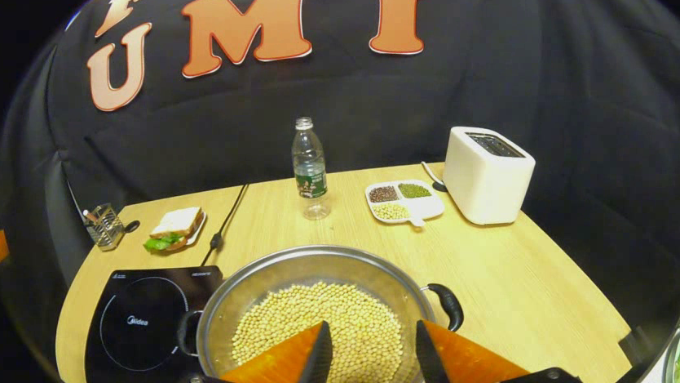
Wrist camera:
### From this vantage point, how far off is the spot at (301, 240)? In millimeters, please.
approx. 483 mm

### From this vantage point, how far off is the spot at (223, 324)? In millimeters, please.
approx. 258 mm

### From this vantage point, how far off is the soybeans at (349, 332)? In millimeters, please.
approx. 279 mm

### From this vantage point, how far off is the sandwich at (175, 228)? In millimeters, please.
approx. 459 mm

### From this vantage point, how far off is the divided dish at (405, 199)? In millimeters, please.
approx. 553 mm

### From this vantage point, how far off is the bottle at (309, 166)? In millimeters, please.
approx. 481 mm

